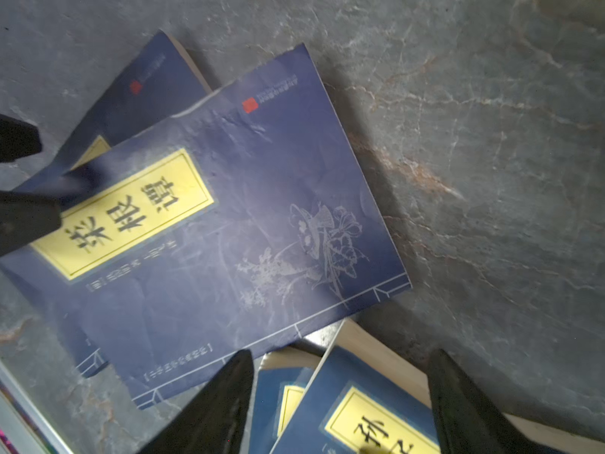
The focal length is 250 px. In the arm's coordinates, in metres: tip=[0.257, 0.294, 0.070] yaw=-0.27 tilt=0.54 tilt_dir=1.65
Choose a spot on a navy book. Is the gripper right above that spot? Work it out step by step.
Navy book: pixel (364, 401)
Spot straight below the gripper: (352, 322)
Error right in the image ≈ 0.007 m
Error up in the image ≈ -0.030 m
Image right, in the arm's axes = (cos(yaw), sin(yaw)) = (cos(-0.27), sin(-0.27)) = (0.964, -0.267)
Image up, in the arm's axes = (-sin(yaw), cos(yaw)) = (0.267, 0.964)
Move = error right × image right + error up × image up = 0.007 × (0.964, -0.267) + (-0.030) × (0.267, 0.964) = (-0.001, -0.031) m
Target = tip + move = (0.257, 0.294) + (-0.001, -0.031) = (0.256, 0.263) m
Distance to move = √((-0.001)² + (-0.031)²) = 0.031 m
Lined up (within 0.02 m)? 0.031 ≥ 0.02, so no
